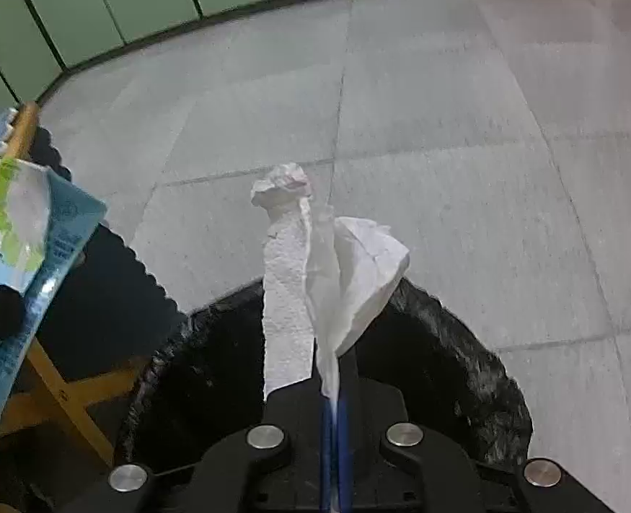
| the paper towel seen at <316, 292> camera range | 0.112 m |
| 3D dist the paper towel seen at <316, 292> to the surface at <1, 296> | 0.113 m |
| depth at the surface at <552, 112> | 0.931 m |
